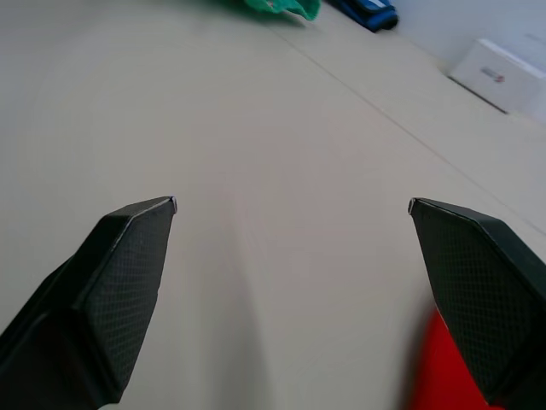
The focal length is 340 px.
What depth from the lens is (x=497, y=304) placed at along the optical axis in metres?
0.062

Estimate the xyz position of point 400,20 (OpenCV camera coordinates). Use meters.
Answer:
(0.262, -0.372, 0.680)

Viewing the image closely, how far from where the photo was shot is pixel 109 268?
61mm

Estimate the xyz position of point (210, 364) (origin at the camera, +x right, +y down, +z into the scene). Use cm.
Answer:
(-2.4, 6.2, 12.8)

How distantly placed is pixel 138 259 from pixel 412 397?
0.135m

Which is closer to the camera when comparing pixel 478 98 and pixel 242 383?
pixel 242 383

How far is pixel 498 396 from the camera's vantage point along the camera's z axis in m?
0.063

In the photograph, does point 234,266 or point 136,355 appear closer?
point 136,355

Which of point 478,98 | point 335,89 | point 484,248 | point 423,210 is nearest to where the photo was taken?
point 484,248

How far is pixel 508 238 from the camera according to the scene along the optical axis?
2.55 inches

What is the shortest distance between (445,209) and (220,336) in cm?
10.1

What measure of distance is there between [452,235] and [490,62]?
0.619m

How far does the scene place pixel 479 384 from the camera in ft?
0.220

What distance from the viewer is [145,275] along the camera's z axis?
77 mm

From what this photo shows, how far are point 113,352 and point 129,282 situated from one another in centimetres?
1.3

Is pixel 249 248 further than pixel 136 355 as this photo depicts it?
Yes

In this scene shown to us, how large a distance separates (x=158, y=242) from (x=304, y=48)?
1.302 ft

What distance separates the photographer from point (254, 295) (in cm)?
15.8

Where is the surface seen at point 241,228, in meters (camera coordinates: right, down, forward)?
(-0.017, 0.014, 0.181)

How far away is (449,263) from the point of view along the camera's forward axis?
7.9 cm

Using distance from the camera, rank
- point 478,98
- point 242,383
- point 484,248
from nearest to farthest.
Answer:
point 484,248 < point 242,383 < point 478,98

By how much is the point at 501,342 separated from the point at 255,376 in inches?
3.78

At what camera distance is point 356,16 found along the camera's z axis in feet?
1.915
